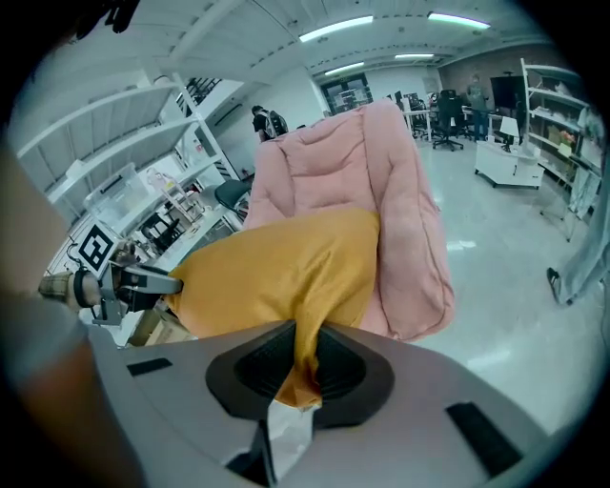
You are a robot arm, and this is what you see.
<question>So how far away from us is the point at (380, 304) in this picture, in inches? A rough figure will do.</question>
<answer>11</answer>
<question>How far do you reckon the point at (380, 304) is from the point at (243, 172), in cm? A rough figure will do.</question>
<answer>572</answer>
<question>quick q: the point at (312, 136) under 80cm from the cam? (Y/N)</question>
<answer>Y</answer>
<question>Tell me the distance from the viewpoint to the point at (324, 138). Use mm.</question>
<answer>496</answer>
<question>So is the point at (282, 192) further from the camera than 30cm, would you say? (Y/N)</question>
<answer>Y</answer>
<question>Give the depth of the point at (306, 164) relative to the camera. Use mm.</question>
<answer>575</answer>
